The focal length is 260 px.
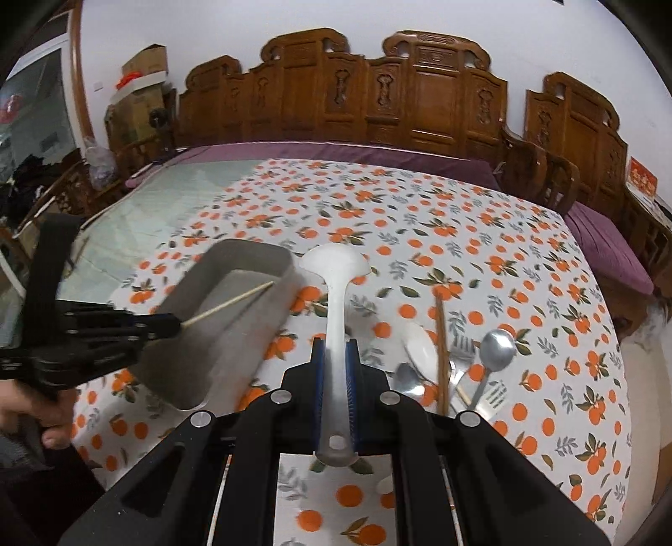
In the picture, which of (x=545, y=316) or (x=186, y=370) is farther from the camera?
(x=545, y=316)

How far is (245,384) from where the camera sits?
22.4 cm

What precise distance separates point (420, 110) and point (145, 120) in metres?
1.819

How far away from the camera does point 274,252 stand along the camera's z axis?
0.304 meters

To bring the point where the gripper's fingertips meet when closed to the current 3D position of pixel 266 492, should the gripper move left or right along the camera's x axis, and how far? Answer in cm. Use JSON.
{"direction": "left", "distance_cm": 1.7}

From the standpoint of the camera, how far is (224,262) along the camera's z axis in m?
0.330

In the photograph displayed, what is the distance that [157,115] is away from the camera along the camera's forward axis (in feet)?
3.802

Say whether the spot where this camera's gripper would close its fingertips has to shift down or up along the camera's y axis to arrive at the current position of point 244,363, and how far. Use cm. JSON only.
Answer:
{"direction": "down", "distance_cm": 3.6}

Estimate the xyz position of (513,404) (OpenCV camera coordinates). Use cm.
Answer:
(18.3, 12.4, 19.7)

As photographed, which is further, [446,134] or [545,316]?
[446,134]

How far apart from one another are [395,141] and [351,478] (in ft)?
4.164

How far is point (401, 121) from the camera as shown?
40.23 inches

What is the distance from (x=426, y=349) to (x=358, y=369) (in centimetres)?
16.9

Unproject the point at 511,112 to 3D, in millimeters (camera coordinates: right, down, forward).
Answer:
(847, -818, 814)

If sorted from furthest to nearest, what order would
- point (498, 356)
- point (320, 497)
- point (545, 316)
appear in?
point (545, 316), point (498, 356), point (320, 497)

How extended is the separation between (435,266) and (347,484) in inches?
11.42

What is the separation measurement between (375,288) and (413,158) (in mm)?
882

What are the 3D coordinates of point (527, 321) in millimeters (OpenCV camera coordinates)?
(250, 49, 265)

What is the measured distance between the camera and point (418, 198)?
1.586ft

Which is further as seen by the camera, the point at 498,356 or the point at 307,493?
the point at 498,356

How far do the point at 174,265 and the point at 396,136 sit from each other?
1.118 metres

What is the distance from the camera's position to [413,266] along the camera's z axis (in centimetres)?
34.4

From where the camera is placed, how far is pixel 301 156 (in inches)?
40.08

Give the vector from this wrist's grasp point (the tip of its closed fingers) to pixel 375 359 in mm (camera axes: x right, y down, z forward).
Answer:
(40, 40, 121)

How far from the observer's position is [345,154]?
3.297 ft

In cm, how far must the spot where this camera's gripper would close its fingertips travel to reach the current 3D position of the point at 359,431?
6.1

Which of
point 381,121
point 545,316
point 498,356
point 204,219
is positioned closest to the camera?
point 498,356
